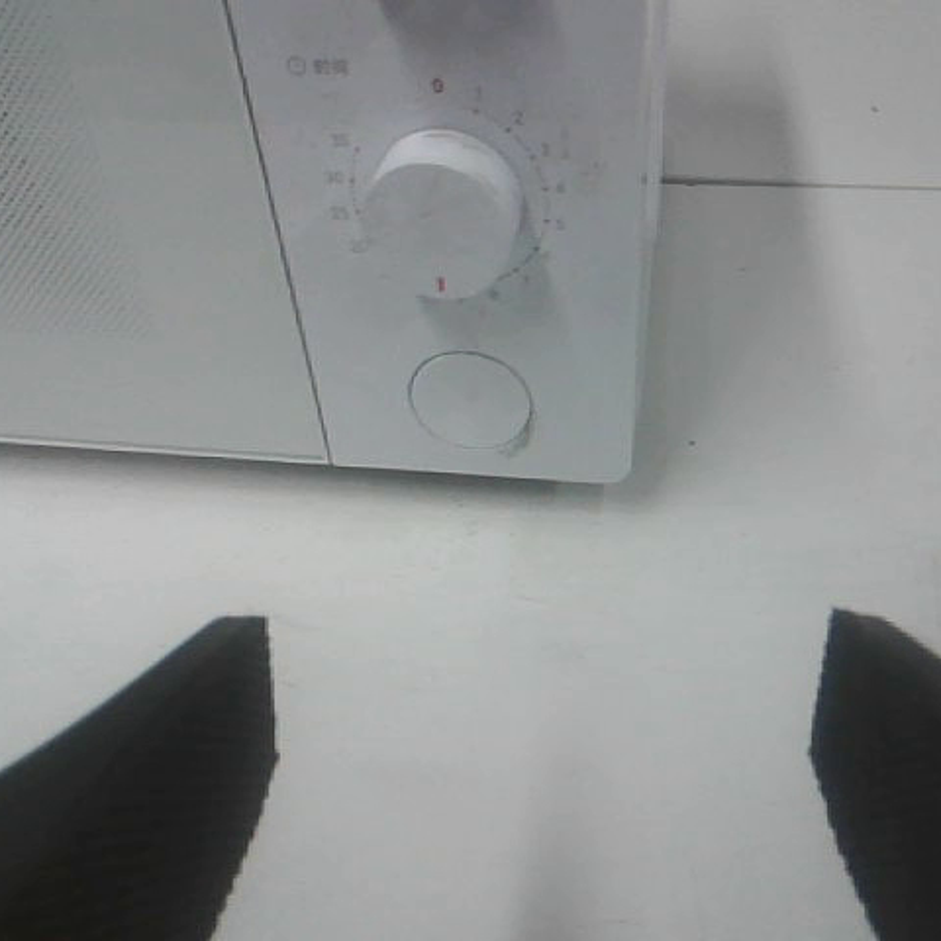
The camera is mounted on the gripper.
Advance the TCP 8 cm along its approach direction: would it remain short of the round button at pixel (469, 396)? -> yes
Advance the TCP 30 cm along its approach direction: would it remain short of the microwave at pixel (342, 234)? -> no
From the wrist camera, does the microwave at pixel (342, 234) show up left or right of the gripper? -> left
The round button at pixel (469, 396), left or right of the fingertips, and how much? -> left 1.7 cm
